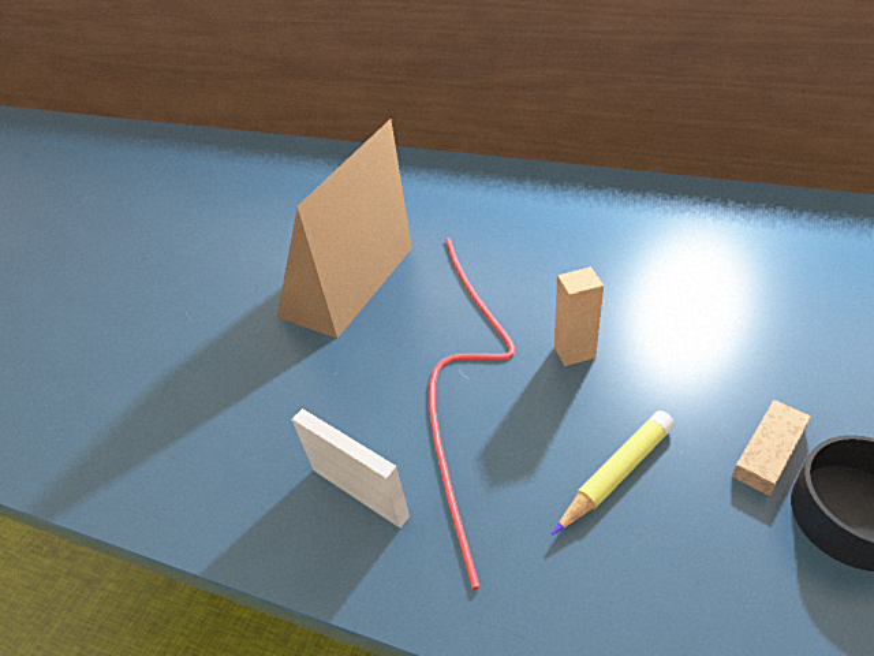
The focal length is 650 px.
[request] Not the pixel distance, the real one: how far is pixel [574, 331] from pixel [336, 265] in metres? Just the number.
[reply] 0.239
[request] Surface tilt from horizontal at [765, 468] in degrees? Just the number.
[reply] 0
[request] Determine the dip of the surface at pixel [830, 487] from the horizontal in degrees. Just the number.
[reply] 0
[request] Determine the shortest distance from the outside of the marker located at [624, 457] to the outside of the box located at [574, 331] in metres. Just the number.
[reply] 0.085
